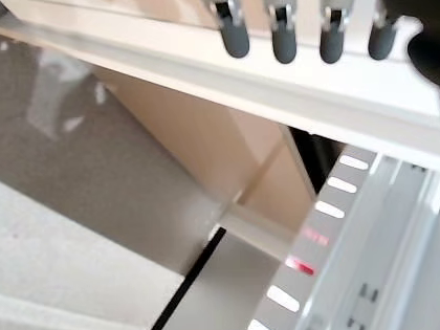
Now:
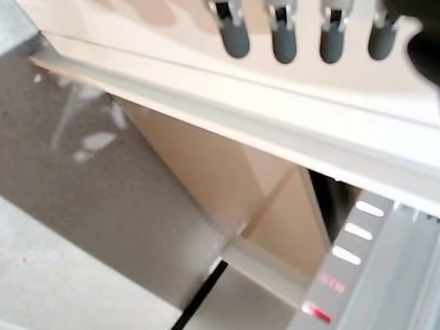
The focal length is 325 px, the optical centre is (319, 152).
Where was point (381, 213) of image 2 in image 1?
[365, 165]
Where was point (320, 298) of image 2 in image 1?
[303, 251]
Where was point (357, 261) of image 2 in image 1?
[340, 214]
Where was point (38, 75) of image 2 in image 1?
[3, 44]
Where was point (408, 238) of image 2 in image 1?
[390, 188]
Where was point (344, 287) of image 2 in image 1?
[327, 240]
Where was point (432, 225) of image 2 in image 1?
[416, 175]
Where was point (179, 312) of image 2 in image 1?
[181, 278]
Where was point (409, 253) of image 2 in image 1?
[391, 202]
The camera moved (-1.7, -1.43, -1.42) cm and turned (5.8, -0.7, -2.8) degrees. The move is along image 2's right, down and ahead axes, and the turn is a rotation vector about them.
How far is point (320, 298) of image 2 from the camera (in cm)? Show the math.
Same point in image 1: (303, 251)
Lens distortion: small
Without the rotation = (303, 251) rotated by (-5.8, 0.7, 2.8) degrees = (301, 287)
Disparity in x = 301 - 320 = -19 px
Pixels from centre = 301 - 319 = -18 px
Depth = (focal length * move right - pixels from centre * move ahead) / disparity = (325 * (-1.7) - (-18) * (-1.42)) / (-19) = (-552.5 - 25.56) / (-19) = -578.06 / (-19) = 30.4 cm
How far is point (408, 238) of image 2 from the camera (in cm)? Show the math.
Same point in image 1: (390, 188)
Lens distortion: small
Without the rotation = (390, 188) rotated by (-5.8, 0.7, 2.8) degrees = (393, 226)
Disparity in x = 393 - 408 = -15 px
Pixels from centre = 393 - 319 = 74 px
Depth = (focal length * move right - pixels from centre * move ahead) / disparity = (325 * (-1.7) - 74 * (-1.42)) / (-15) = (-552.5 - (-105.08)) / (-15) = -447.42 / (-15) = 29.8 cm
